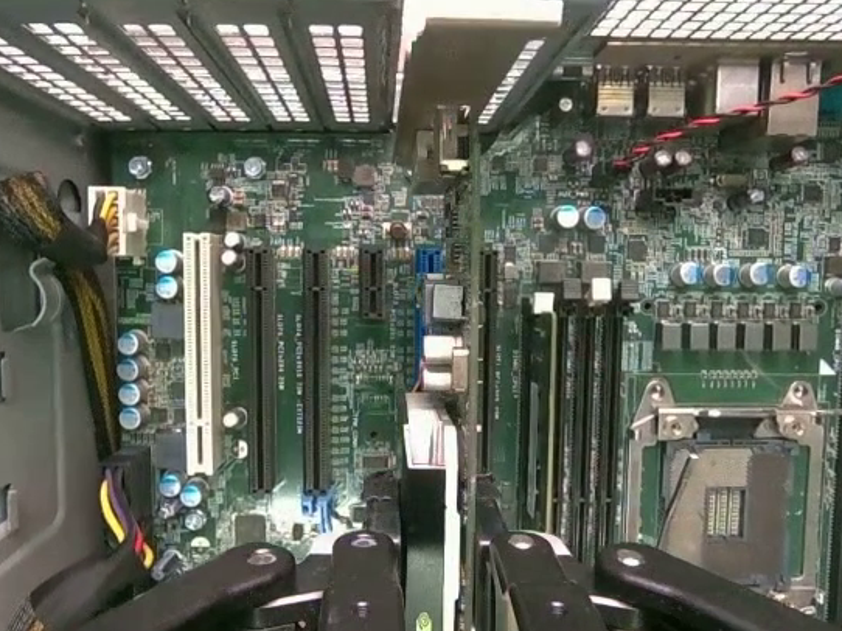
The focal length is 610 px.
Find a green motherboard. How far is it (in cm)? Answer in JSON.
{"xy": [612, 249], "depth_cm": 22.7}
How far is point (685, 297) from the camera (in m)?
0.229
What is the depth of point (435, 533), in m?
0.121
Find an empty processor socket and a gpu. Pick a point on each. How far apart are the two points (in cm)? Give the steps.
Empty processor socket: pixel (724, 502), depth ≈ 23.4 cm
Gpu: pixel (429, 560), depth ≈ 12.1 cm
Offset in the image plane ≈ 12.3 cm
Depth offset = 23.4 − 12.1 = 11.3 cm
Straight-line distance = √(offset in the image plane² + depth offset²) = √(12.3² + 11.3²) = 16.7 cm
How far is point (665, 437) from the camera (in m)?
0.227
